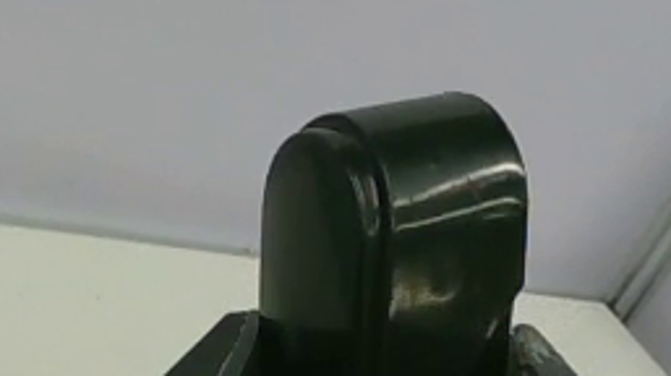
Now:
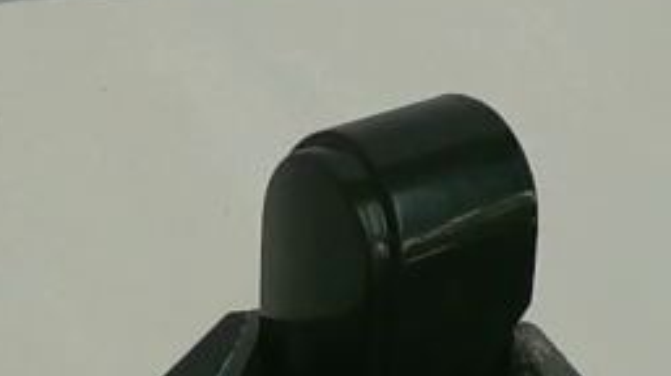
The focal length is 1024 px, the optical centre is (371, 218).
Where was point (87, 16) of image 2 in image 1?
[106, 248]
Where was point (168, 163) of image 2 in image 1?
[131, 346]
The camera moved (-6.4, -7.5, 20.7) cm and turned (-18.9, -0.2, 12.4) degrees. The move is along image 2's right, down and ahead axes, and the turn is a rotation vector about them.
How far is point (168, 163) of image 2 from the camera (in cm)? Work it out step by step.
In image 1: (131, 346)
Lens distortion: small
With the camera's turn undone = (131, 346) rotated by (18.9, 0.2, -12.4) degrees = (130, 56)
Parallax in y = 56 − 163 = -107 px
Pixels from centre = 56 − 218 = -162 px
Depth = (focal length × move down − pixels from centre × move ahead) / parallax = (1024 × (-7.5) − (-162) × 20.7) / (-107) = (-7680 − (-3353.4)) / (-107) = -4326.6 / (-107) = 40.4 cm
